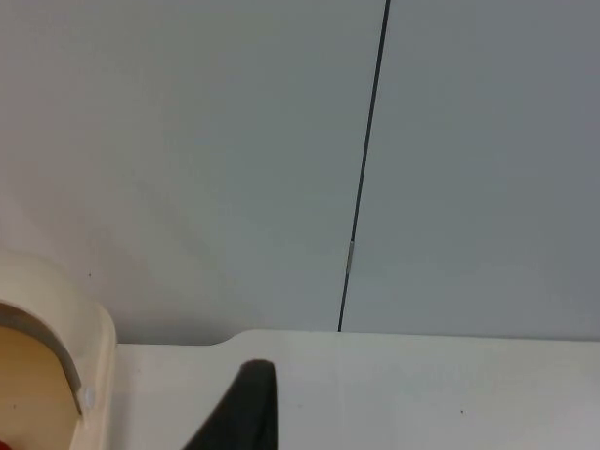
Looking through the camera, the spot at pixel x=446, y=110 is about 56.0 centimetres away.
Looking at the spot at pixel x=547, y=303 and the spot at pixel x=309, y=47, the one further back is the spot at pixel x=547, y=303.
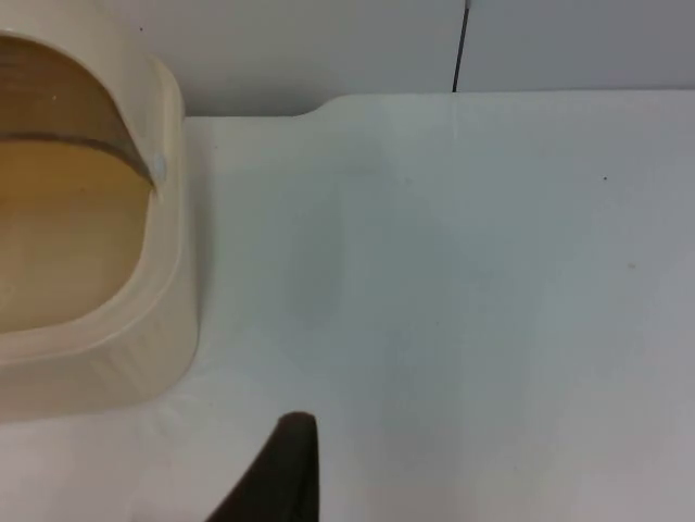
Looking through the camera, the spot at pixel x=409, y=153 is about 63.6 centimetres away.
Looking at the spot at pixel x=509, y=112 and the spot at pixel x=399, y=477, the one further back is the spot at pixel x=509, y=112.
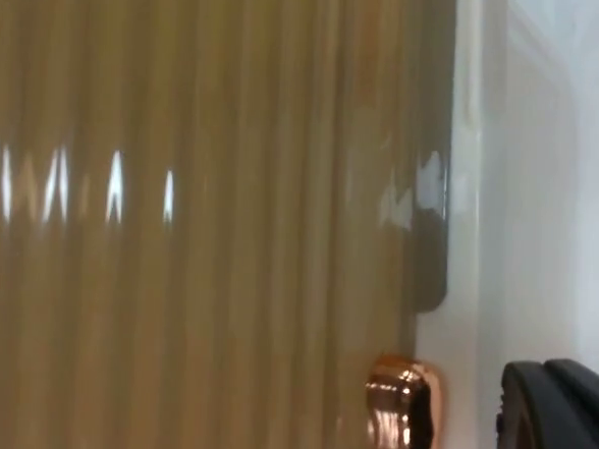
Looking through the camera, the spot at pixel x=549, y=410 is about 11.9 centimetres away.
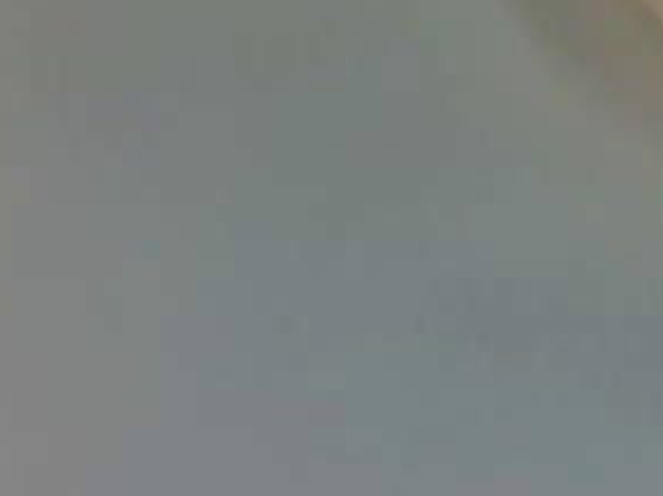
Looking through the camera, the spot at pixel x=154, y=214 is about 55.7 centimetres away.
